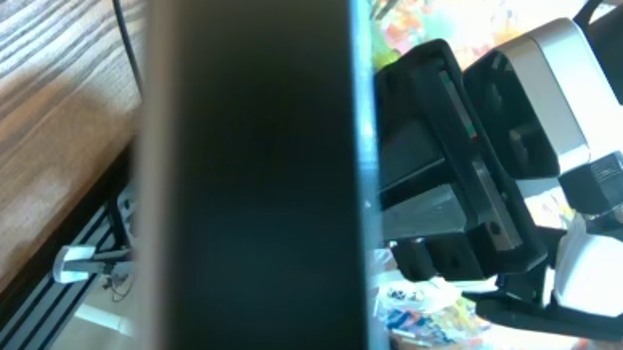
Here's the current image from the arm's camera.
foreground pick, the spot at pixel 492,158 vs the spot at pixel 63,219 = the spot at pixel 492,158
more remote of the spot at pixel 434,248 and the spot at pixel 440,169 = the spot at pixel 434,248
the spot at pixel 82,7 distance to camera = 34.5 centimeters
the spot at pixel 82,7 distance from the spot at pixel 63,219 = 15.4 centimeters
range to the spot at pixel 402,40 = 241.8 centimeters
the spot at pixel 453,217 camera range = 20.2 centimeters
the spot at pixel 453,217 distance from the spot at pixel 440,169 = 1.9 centimeters
